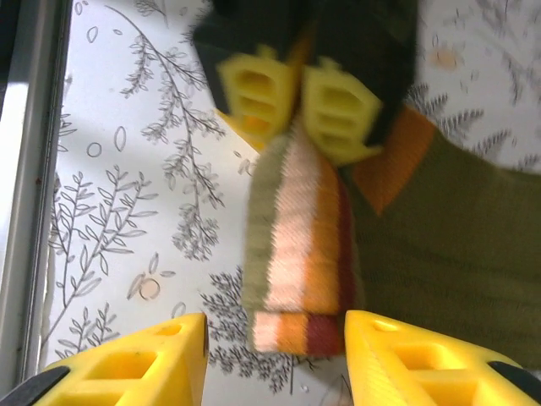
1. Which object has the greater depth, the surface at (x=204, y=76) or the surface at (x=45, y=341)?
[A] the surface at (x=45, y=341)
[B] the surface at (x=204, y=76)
[A] the surface at (x=45, y=341)
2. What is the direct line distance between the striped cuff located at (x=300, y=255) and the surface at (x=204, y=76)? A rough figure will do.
2 inches.
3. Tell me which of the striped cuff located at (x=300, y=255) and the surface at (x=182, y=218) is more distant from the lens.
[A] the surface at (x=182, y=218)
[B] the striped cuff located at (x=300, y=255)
[A] the surface at (x=182, y=218)
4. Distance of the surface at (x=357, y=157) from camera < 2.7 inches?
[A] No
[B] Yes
[A] No
